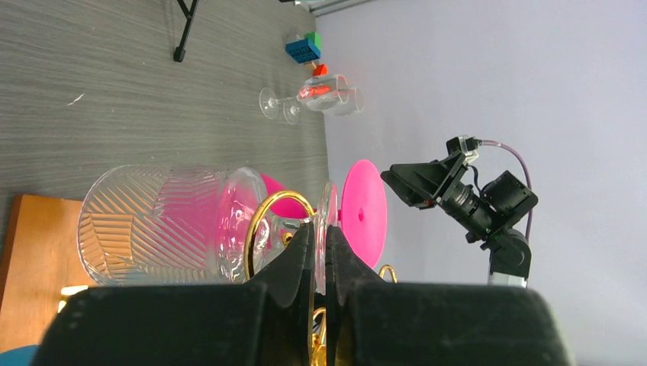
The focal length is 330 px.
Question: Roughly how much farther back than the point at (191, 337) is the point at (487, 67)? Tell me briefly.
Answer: About 787 mm further away.

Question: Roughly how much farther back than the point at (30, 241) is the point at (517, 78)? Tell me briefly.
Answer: About 473 mm further away.

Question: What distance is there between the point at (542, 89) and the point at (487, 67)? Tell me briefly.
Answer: roughly 134 mm

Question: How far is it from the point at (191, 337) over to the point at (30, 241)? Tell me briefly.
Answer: Somewhere around 401 mm.

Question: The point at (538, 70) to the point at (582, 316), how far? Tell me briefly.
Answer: Somewhere around 603 mm.

